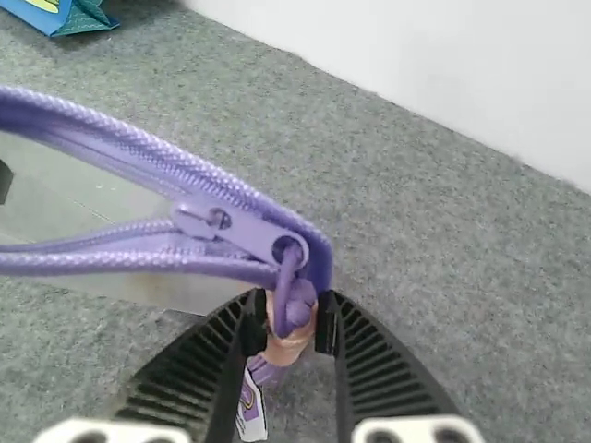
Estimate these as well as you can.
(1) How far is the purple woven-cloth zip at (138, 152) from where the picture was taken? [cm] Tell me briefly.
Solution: Measured from the camera, the purple woven-cloth zip at (138, 152) is 10.2 centimetres away.
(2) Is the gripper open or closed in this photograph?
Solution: The gripper is closed, with its fingers drawn close together.
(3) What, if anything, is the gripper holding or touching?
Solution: A purple zip pull cord
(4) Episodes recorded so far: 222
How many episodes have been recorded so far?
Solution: A total of 222 episodes have been recorded so far.
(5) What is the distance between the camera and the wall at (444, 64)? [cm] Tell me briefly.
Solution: In this image, the depth of the wall at (444, 64) is roughly 39.6 centimetres.
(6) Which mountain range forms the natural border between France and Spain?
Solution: The Pyrenees form the natural border between France and Spain.
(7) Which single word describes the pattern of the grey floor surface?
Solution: Speckled
